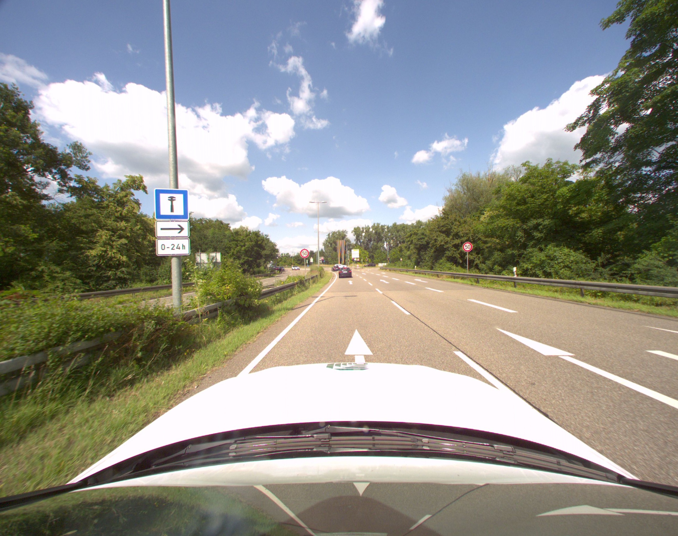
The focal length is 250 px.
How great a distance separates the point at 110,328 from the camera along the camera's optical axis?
3.16 m

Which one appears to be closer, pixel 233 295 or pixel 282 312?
pixel 233 295

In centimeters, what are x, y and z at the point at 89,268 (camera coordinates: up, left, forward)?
(-16, 2194, 2186)

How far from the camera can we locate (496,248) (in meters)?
26.5

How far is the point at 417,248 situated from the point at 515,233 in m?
23.6

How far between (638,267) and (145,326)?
15798 millimetres

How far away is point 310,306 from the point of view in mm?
9836

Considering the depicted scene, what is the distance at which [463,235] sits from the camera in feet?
101

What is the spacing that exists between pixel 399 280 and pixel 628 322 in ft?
61.9

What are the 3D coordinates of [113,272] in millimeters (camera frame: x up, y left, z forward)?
(-534, 20195, 22218)

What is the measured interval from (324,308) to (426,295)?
5.95m

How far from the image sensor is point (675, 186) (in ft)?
37.0

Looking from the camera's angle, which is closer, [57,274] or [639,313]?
[639,313]

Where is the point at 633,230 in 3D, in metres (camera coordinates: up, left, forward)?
(1.67, -13.75, 12.06)

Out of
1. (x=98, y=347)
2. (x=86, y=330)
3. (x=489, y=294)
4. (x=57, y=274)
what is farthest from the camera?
(x=57, y=274)

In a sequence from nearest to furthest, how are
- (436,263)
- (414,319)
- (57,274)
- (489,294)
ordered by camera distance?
(414,319) < (489,294) < (57,274) < (436,263)

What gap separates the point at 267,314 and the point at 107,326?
483 cm

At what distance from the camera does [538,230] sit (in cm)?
1765

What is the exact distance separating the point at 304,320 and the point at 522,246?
19308mm

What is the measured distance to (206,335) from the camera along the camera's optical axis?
4.99 meters

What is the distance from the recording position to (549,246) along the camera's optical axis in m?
16.7

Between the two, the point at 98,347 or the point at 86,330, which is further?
the point at 98,347

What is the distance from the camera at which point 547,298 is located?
10972mm
